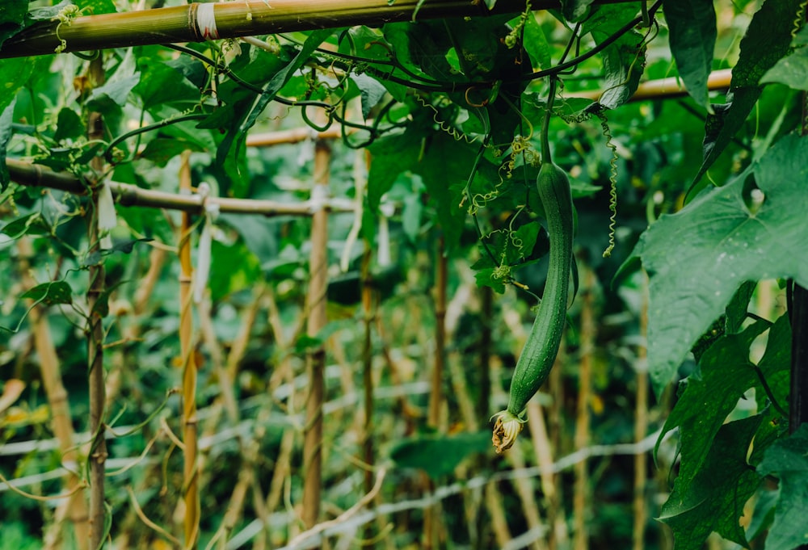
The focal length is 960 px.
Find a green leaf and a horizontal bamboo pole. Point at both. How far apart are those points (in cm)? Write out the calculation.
Green leaf: pixel (710, 397), depth ~ 92.9 cm
Horizontal bamboo pole: pixel (667, 86), depth ~ 131.5 cm
Difference in the image plane ~ 38.1 cm
Depth difference = 131.5 - 92.9 = 38.6 cm
Total distance = sqrt(difference in the image plane**2 + depth difference**2) = sqrt(38.1**2 + 38.6**2) = 54.2 cm
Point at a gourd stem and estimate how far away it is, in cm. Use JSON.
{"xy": [548, 122], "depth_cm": 93.4}
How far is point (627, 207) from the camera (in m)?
1.903
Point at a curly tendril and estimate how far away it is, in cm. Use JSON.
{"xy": [611, 180], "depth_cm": 95.7}
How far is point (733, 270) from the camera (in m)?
0.760
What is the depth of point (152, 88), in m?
1.185
